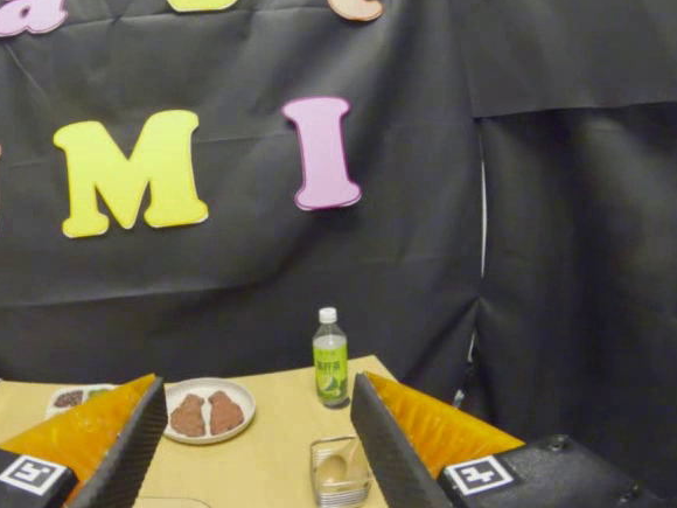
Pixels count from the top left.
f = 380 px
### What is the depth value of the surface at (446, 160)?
98.2 cm.

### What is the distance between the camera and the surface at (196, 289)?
Somewhere near 84.0 cm.

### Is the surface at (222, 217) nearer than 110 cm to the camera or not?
yep

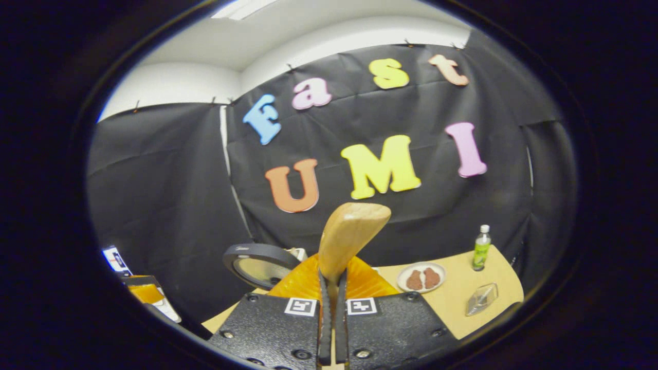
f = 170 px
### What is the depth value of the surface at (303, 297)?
7.4 cm.

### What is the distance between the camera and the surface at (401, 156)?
Somewhere near 74.1 cm.

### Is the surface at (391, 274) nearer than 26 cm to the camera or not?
nope

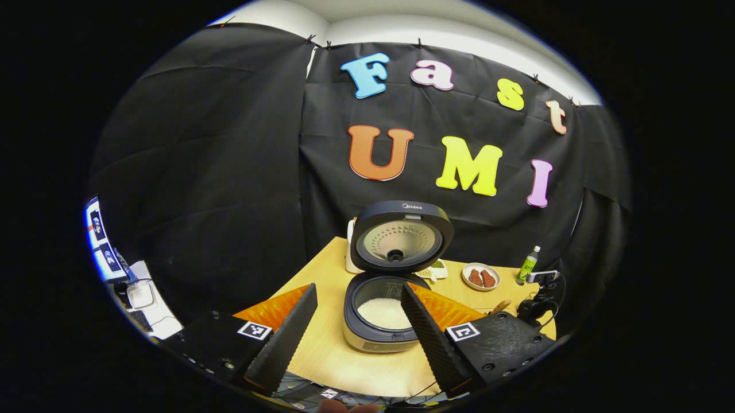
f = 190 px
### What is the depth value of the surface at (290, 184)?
86.9 cm.

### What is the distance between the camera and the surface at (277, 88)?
Somewhere near 59.5 cm.

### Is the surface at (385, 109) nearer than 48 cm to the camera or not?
nope

